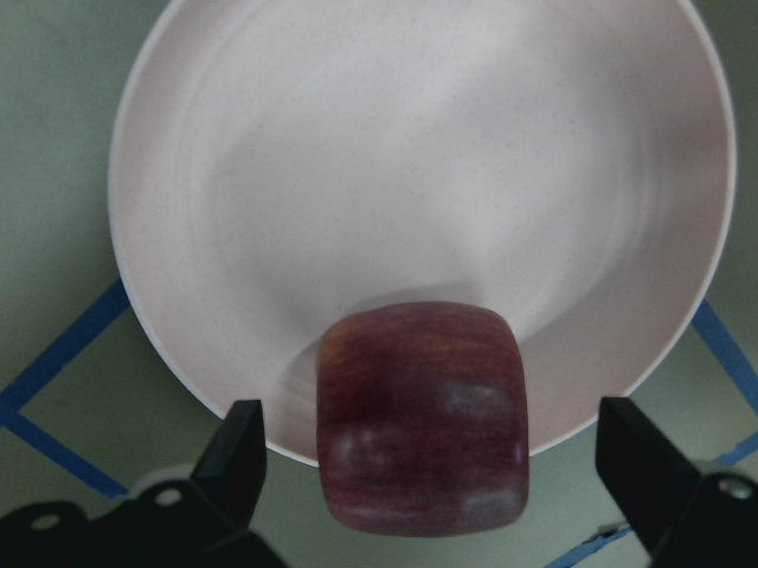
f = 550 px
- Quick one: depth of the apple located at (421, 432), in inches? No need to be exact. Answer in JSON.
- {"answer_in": 6}
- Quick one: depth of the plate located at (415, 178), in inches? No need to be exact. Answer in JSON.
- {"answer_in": 8}
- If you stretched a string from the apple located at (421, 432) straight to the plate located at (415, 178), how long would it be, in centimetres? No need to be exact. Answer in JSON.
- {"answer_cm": 9}
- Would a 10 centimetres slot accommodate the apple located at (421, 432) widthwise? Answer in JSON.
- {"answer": true}
